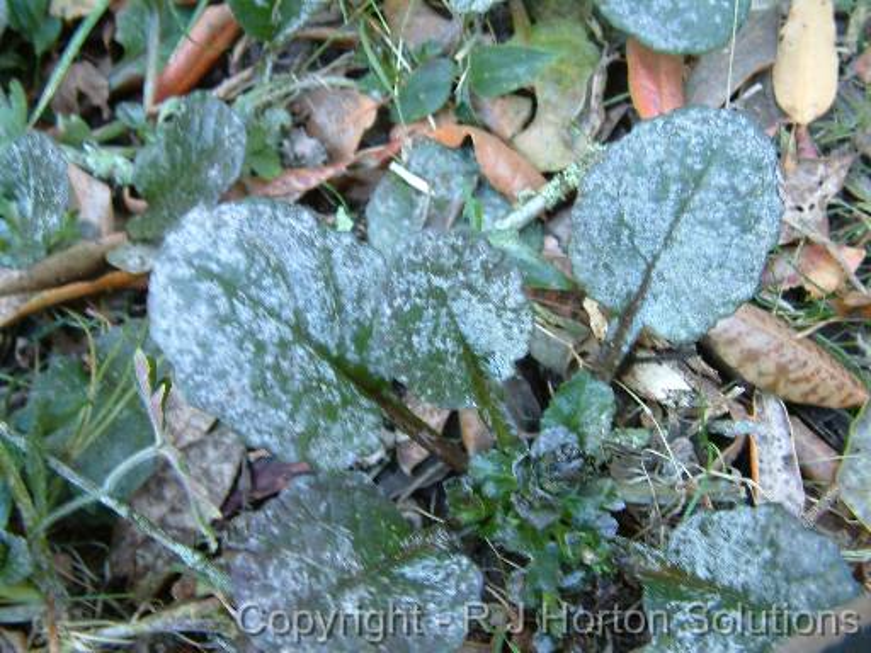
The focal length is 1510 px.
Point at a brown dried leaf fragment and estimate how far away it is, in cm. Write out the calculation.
Location: (774, 456)
Edge pixels: (764, 393), (793, 514)
Size in the image = √((793 - 764)² + (514 - 393)²) = 124 px
Actual size ≈ 2.9 cm
Distance from the camera = focal length × actual size / size in the image = 1510 × 2.9 / 124 = 35.3 cm
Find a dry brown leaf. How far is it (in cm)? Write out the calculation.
Location: (172, 495)
Edge pixels: (131, 579), (213, 419)
Size in the image = √((213 - 131)² + (579 - 419)²) = 180 px
Actual size ≈ 4.2 cm
Distance from the camera = focal length × actual size / size in the image = 1510 × 4.2 / 180 = 35.2 cm
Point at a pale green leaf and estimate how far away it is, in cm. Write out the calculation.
Location: (271, 327)
Edge pixels: (199, 208), (349, 463)
Size in the image = √((349 - 199)² + (463 - 208)²) = 296 px
Actual size ≈ 6.1 cm
Distance from the camera = focal length × actual size / size in the image = 1510 × 6.1 / 296 = 31.1 cm
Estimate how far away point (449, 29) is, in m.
0.38
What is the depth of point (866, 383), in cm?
35.1
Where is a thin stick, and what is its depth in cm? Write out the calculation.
Location: (550, 193)
Edge pixels: (494, 230), (601, 152)
Size in the image = √((601 - 494)² + (230 - 152)²) = 132 px
Actual size ≈ 3.2 cm
Distance from the camera = focal length × actual size / size in the image = 1510 × 3.2 / 132 = 36.6 cm
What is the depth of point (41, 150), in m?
0.35
